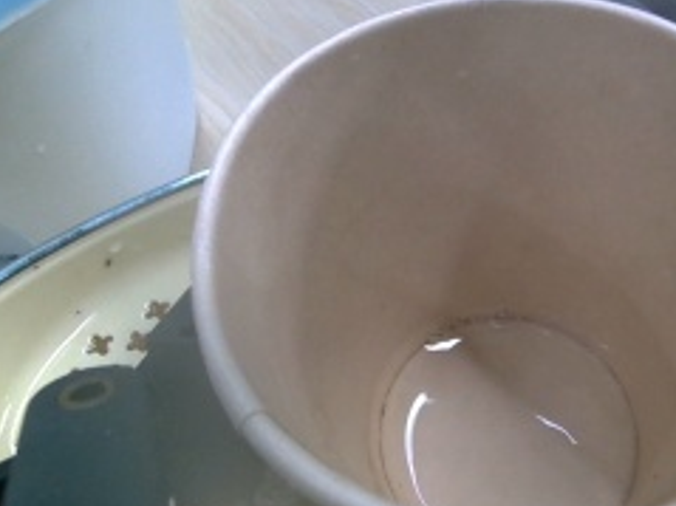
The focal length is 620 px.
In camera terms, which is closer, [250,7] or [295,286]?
[295,286]

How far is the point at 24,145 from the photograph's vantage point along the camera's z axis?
9.31 inches

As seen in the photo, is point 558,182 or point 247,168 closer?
point 247,168

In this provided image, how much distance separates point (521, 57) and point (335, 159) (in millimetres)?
33

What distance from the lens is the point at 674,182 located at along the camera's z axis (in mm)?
89

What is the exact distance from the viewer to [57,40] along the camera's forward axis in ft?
0.71

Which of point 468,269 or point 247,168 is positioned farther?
point 468,269

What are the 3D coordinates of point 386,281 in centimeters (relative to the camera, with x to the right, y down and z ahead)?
(1.1, 0.6, 13.2)

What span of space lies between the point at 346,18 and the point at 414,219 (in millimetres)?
375

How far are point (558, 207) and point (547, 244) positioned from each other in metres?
0.01

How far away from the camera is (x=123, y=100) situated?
0.26 m

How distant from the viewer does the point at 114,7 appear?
0.24 meters

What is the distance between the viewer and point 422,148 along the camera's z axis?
0.11m

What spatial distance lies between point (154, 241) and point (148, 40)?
11.8cm

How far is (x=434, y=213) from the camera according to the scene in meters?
0.12

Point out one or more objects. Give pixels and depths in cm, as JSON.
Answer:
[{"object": "paper cup", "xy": [519, 255], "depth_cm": 13.9}]

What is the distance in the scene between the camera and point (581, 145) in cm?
10.2

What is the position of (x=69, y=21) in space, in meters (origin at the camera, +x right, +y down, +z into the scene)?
(-0.088, -0.078, 0.217)
